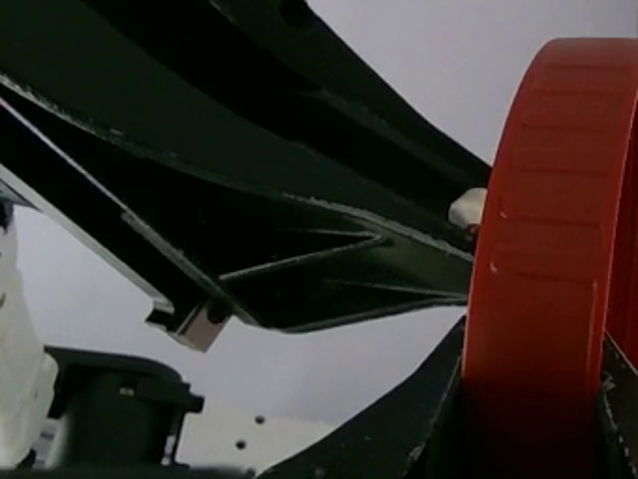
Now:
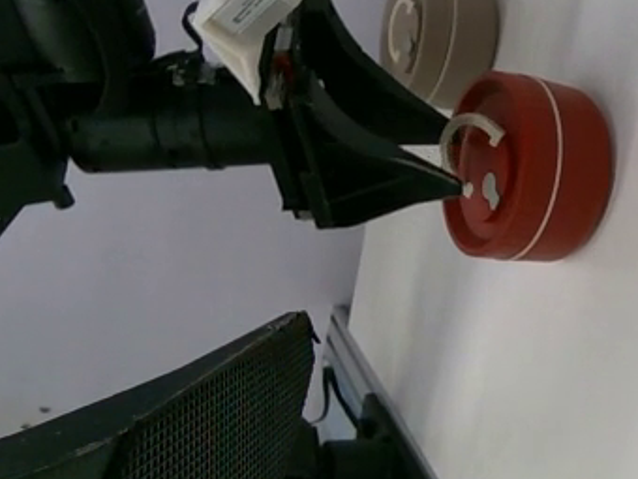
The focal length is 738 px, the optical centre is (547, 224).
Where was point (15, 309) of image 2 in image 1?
hidden
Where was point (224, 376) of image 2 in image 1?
on the gripper
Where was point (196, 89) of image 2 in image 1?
moved
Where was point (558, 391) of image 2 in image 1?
out of view
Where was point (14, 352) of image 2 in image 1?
hidden
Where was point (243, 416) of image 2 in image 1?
on the gripper
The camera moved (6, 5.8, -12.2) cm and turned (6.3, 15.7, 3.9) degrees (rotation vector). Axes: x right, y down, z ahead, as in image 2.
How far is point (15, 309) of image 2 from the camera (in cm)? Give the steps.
In image 1: hidden, so can't triangulate
Depth ≈ 78.9 cm
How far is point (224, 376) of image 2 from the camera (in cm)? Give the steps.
In image 1: it moves with the camera, so can't triangulate
Depth ≈ 10.8 cm
